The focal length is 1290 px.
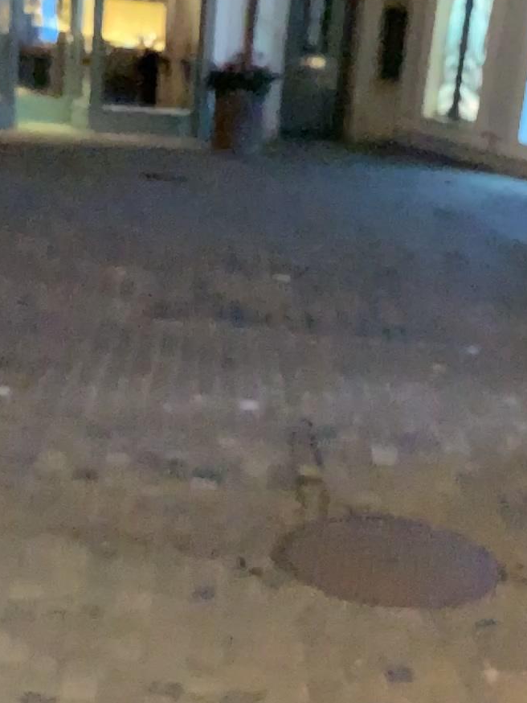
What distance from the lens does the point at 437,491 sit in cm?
452

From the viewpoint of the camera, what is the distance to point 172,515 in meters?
4.17

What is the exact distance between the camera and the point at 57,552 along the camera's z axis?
381 centimetres

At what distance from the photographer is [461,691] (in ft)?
10.5

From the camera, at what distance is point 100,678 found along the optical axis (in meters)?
3.07
